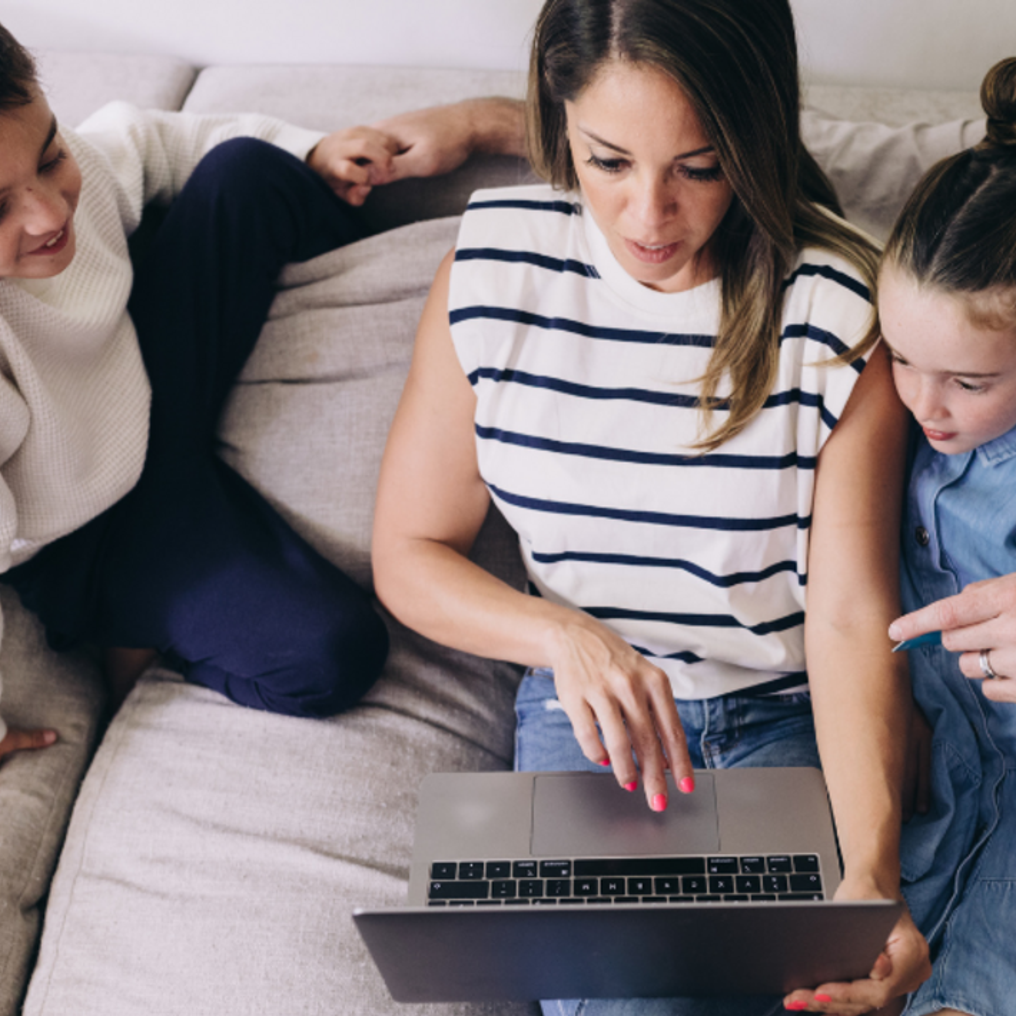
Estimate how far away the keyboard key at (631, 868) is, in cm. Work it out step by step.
Edges: (573, 868), (705, 865)
Actual size ≈ 12.7 cm
Size in the image = √((705 - 573)² + (868 - 865)²) = 132 px
Focal length ≈ 1080 px
Depth = focal length × actual size / size in the image = 1080 × 12.7 / 132 = 103.9 cm
